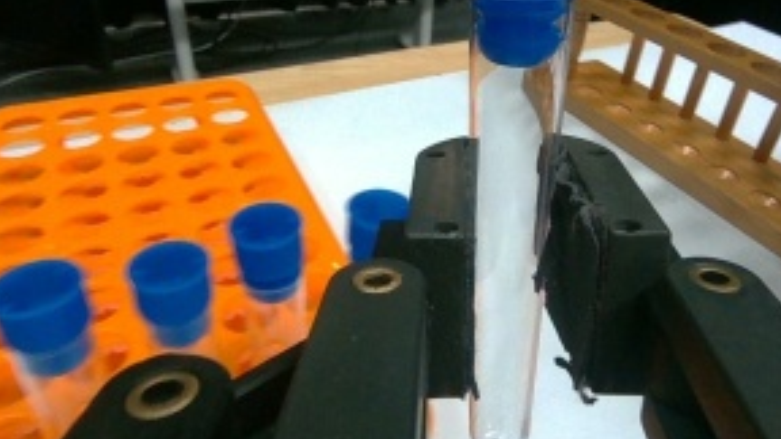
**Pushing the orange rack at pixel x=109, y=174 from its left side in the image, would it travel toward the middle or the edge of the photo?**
the middle

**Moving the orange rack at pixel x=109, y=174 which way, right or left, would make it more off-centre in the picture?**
left

